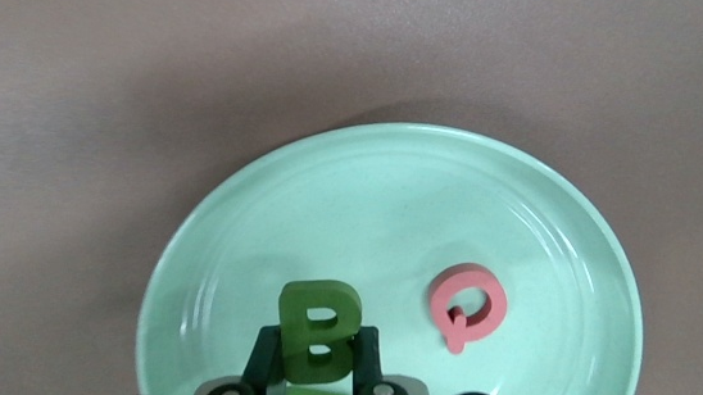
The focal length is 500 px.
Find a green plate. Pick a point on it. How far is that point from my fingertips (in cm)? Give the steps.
Where the fingertips would meet: at (317, 353), depth ~ 16.4 cm
Green plate: at (371, 208), depth ~ 20.0 cm
Ahead = object depth - fingertip depth = 20.0 - 16.4 = 3.6 cm
Right of the fingertips ~ 1.9 cm
Down from the fingertips ~ -4.5 cm
Total distance = sqrt(ahead**2 + right**2 + down**2) = sqrt(3.6**2 + 1.9**2 + (-4.5)**2) = 6.1 cm
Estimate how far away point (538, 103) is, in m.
0.196
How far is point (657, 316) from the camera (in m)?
0.221
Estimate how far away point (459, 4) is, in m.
0.186
